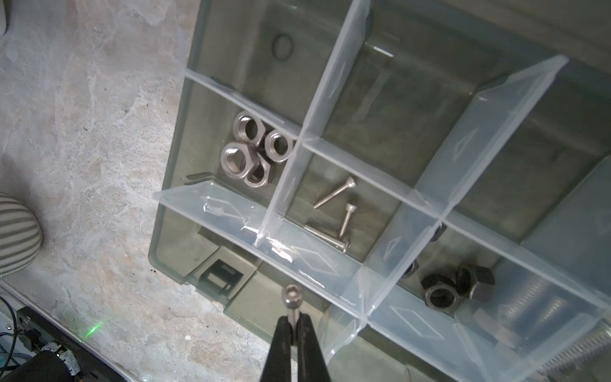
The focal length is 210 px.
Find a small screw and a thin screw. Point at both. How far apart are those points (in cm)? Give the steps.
Small screw: pixel (351, 207), depth ~ 15.9 cm
Thin screw: pixel (342, 245), depth ~ 17.1 cm
Difference in the image plane ~ 2.9 cm
Depth difference = 17.1 - 15.9 = 1.2 cm
Distance = sqrt(difference in the image plane**2 + depth difference**2) = sqrt(2.9**2 + 1.2**2) = 3.1 cm
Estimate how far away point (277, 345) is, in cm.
7.3
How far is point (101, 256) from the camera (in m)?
0.26
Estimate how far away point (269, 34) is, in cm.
14.6
